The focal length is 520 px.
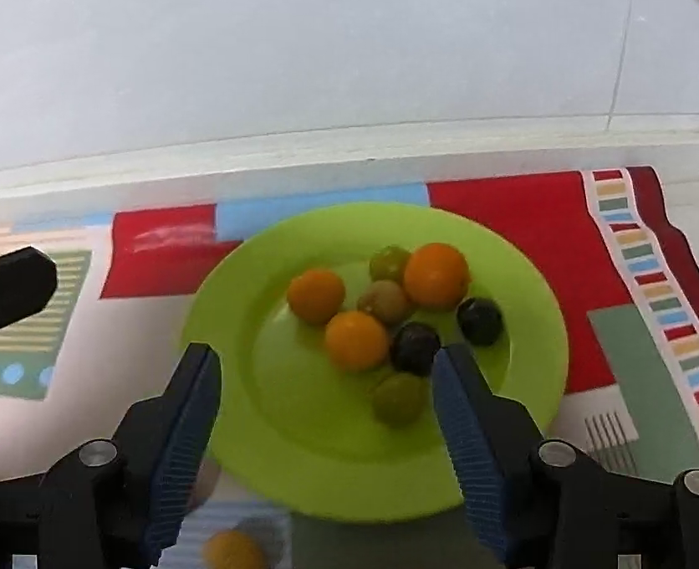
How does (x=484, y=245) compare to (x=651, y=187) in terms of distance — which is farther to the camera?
(x=651, y=187)

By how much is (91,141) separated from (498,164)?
1.018ft

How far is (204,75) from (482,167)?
0.694 ft

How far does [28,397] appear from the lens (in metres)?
0.277

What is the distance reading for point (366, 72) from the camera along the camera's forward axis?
32.5 cm

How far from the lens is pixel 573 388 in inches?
10.68

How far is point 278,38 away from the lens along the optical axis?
303mm

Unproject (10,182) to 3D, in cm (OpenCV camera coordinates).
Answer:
(-28.8, -7.8, 36.3)

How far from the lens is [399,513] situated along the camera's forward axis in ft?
0.702

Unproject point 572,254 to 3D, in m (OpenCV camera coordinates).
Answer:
(0.156, -0.017, 0.338)

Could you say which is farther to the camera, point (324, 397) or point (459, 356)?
point (324, 397)

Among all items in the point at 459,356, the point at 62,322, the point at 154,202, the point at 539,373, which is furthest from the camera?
the point at 154,202

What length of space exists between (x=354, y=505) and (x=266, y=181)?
0.237m

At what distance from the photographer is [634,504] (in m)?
0.073

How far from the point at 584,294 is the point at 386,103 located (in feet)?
0.619

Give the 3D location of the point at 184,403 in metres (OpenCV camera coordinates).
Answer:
(-0.032, 0.024, 0.097)

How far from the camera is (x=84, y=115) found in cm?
33.0

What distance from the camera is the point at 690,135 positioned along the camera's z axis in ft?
1.195

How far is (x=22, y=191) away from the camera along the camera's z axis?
1.186ft

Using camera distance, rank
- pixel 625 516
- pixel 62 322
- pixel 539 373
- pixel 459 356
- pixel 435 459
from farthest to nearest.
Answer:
pixel 62 322 → pixel 539 373 → pixel 435 459 → pixel 459 356 → pixel 625 516

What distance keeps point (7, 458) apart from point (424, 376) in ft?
0.816

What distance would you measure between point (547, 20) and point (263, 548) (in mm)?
360

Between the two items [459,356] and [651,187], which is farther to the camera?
[651,187]
